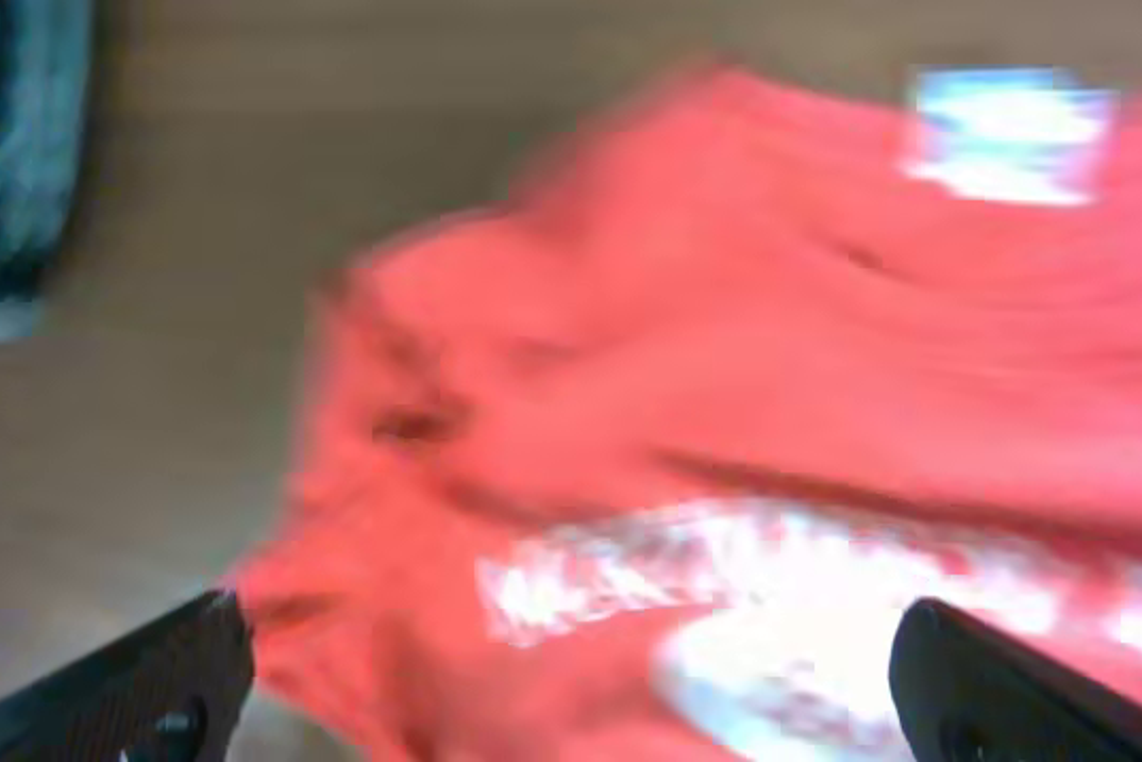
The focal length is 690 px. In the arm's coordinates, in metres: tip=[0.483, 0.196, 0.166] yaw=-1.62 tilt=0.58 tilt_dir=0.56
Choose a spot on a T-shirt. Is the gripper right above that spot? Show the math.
T-shirt: at (749, 422)
Spot straight below the gripper: (734, 488)
Gap right in the picture ≈ 0.005 m
Gap up in the picture ≈ 0.024 m
Picture right, in the arm's axes = (cos(yaw), sin(yaw)) = (cos(-1.62), sin(-1.62)) = (-0.049, -0.999)
Picture up, in the arm's axes = (-sin(yaw), cos(yaw)) = (0.999, -0.049)
Move = gap right · picture right + gap up · picture up = 0.005 · (-0.049, -0.999) + 0.024 · (0.999, -0.049) = (0.024, -0.006) m
New position = tip + move = (0.483, 0.196) + (0.024, -0.006) = (0.507, 0.190) m
Distance to move = √(0.024² + (-0.006)²) = 0.025 m
Lined up (within 0.02 m)? 0.025 ≥ 0.02, so no
